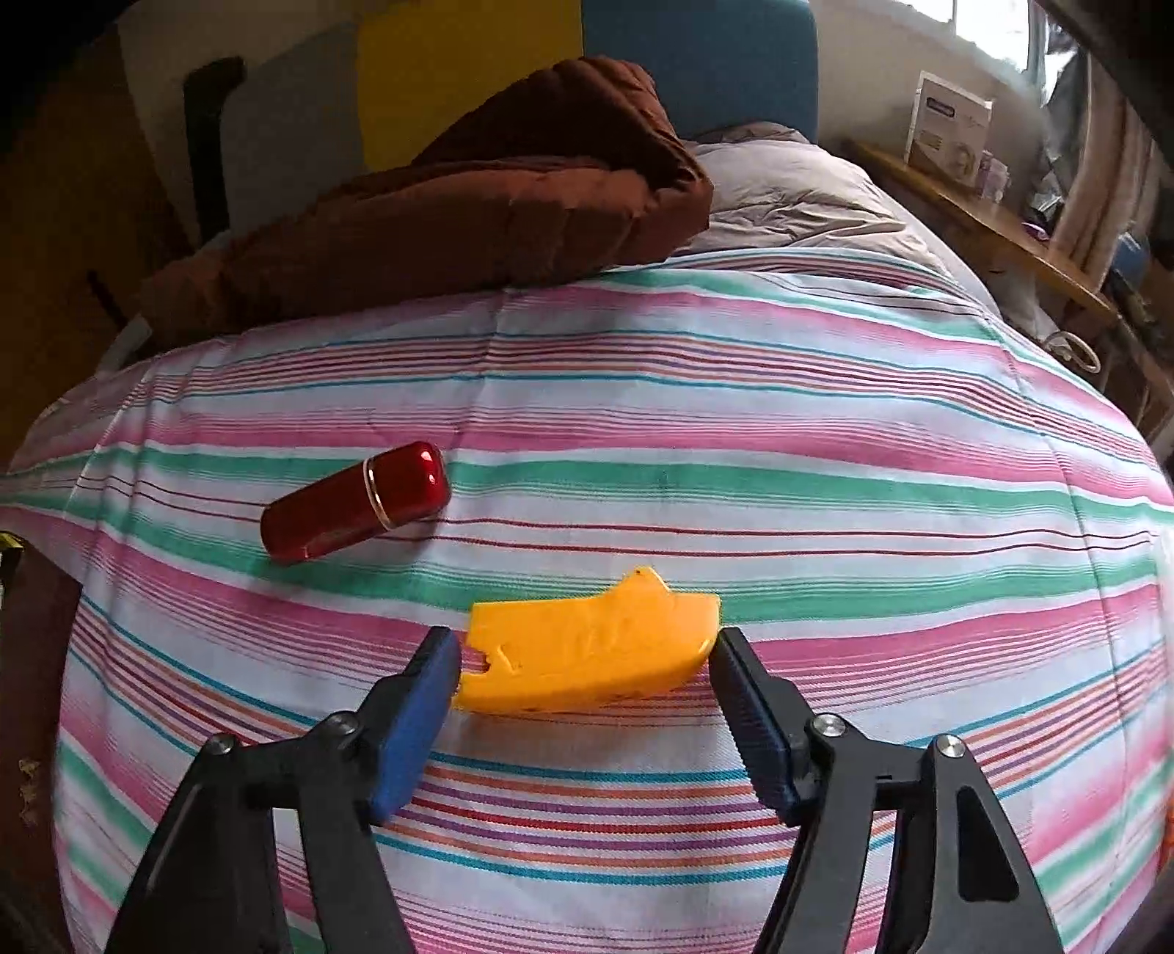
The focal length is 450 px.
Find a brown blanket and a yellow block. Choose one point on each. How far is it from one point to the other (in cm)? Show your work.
Brown blanket: at (569, 177), depth ≈ 18.2 cm
Yellow block: at (642, 637), depth ≈ 10.8 cm
Difference in the image plane ≈ 20.1 cm
Depth difference = 18.2 - 10.8 = 7.4 cm
Total distance = √(difference in the image plane² + depth difference²) = √(20.1² + 7.4²) = 21.4 cm
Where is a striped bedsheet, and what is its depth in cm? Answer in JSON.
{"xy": [927, 525], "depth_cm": 14.1}
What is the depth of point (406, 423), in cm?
17.8
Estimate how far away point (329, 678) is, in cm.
12.2
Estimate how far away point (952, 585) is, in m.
0.128
